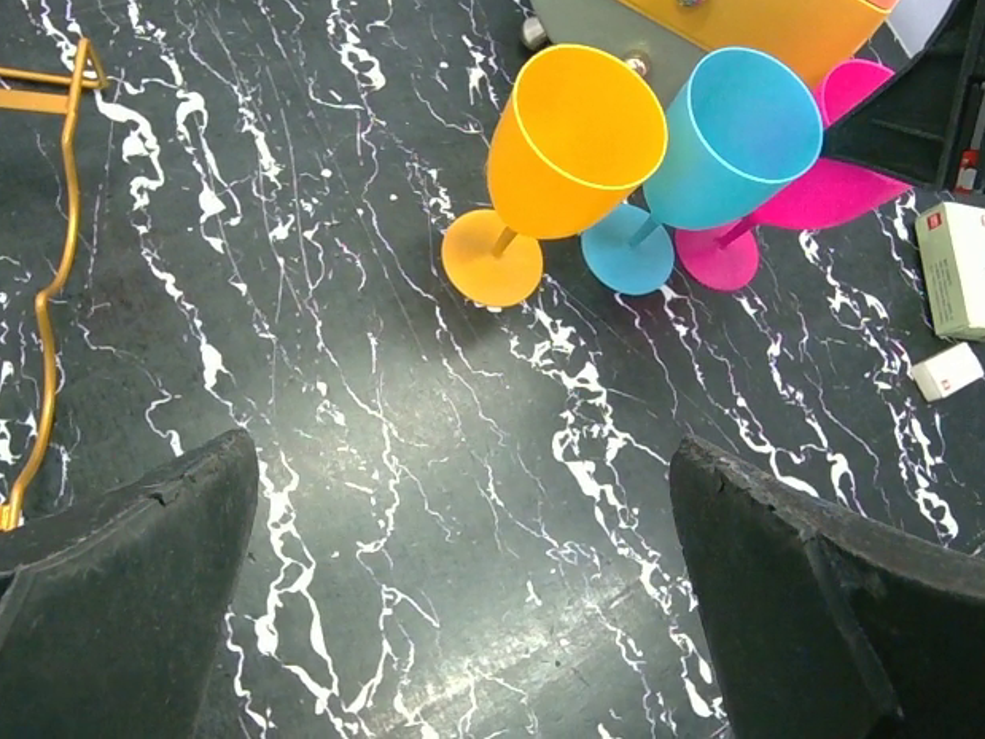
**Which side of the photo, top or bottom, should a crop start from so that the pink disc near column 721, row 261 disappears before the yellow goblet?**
Bottom

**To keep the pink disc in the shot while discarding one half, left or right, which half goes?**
Left

